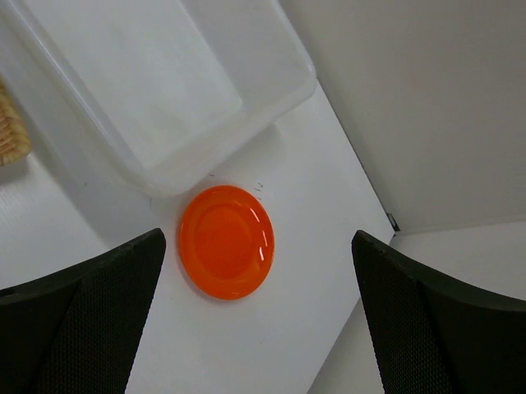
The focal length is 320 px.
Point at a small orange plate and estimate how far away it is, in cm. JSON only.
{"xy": [225, 229], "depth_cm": 43.8}
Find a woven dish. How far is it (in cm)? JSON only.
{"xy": [15, 144], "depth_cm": 27.6}
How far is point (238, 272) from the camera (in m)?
0.437
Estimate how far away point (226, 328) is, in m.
0.415
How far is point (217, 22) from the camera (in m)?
0.474
